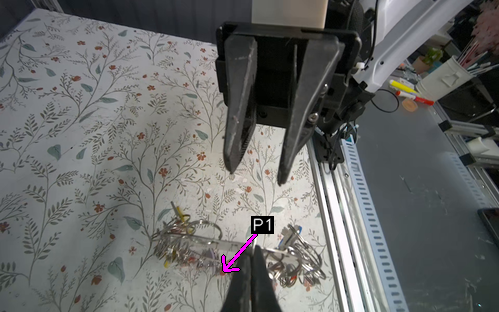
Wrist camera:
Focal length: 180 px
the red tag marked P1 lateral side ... Left
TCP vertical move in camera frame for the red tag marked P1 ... Down
